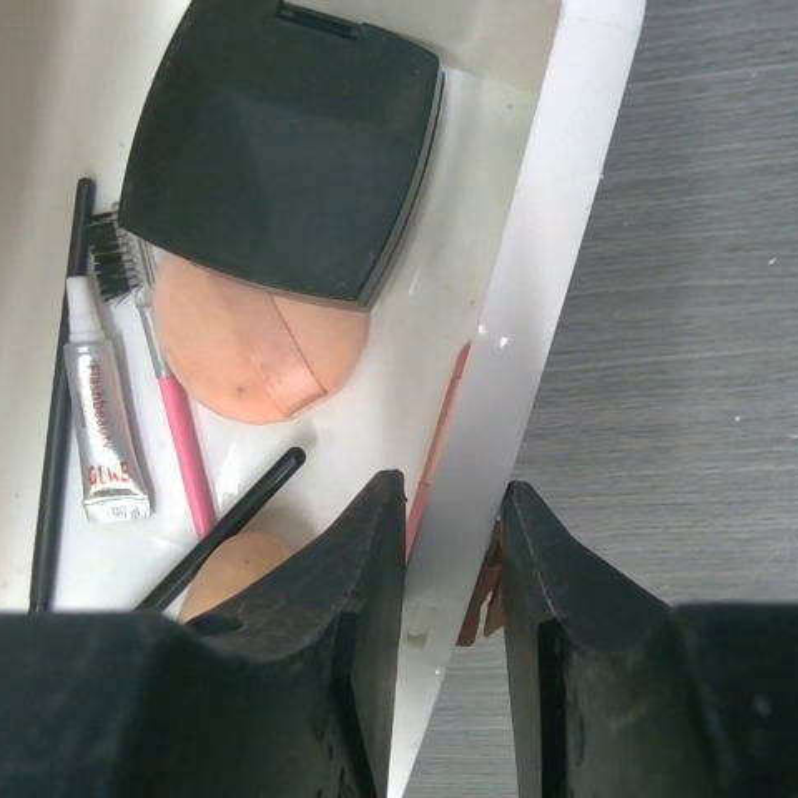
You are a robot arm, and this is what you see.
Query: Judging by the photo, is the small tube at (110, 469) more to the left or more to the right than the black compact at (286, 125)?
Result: left
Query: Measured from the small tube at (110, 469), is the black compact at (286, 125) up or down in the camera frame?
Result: up
